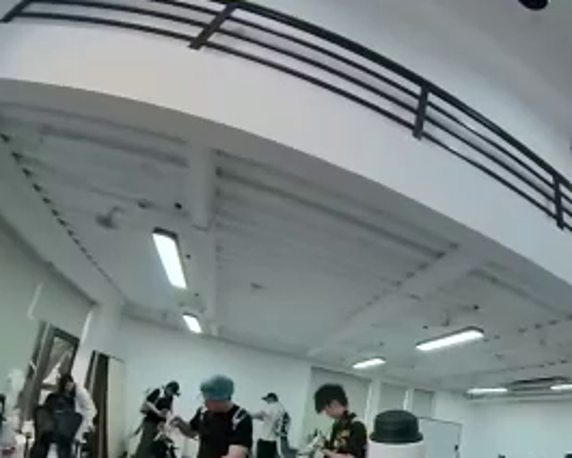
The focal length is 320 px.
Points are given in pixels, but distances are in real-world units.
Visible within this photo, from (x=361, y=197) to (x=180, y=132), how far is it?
42.51 inches

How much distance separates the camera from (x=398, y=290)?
329.5 cm

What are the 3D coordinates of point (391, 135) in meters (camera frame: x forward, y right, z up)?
(2.057, 0.618, 0.608)

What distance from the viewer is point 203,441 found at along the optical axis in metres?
2.158

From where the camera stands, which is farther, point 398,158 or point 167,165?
point 167,165

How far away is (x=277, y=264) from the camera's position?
3.689 metres

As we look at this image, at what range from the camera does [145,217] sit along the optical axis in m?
3.480

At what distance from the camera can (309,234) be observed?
117.80 inches

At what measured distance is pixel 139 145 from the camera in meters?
2.558

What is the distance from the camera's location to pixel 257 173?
8.216 ft

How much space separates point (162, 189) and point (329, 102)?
1.609 meters

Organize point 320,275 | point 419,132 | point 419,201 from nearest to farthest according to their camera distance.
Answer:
point 419,201 < point 419,132 < point 320,275

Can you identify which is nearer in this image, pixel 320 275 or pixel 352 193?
pixel 352 193

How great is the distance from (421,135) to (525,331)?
9.741 ft

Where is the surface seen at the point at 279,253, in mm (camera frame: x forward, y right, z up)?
(3472, -69, -247)

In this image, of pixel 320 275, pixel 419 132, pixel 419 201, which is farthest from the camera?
pixel 320 275

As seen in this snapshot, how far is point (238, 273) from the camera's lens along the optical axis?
4156 millimetres

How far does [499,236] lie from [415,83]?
147.6 cm

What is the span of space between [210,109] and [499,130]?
7.808ft

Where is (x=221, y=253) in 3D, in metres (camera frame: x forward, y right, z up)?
(3.826, -0.715, -0.257)

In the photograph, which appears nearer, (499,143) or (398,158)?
(398,158)

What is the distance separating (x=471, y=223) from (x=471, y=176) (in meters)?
0.397

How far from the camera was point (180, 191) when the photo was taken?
294.9 cm
